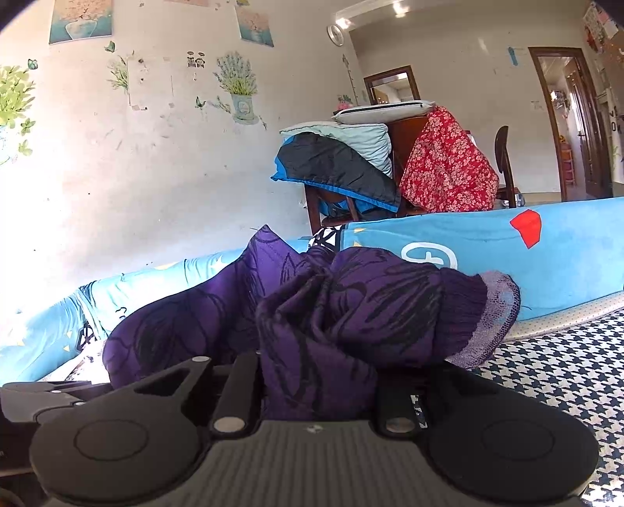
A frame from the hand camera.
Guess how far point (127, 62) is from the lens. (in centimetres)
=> 77.0 centimetres
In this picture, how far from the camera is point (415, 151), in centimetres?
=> 110.6 centimetres
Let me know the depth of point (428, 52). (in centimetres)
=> 267.5 centimetres
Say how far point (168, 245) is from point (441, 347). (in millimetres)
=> 1129 millimetres
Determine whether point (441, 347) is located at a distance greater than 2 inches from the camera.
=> Yes
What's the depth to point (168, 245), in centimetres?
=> 102.5 centimetres
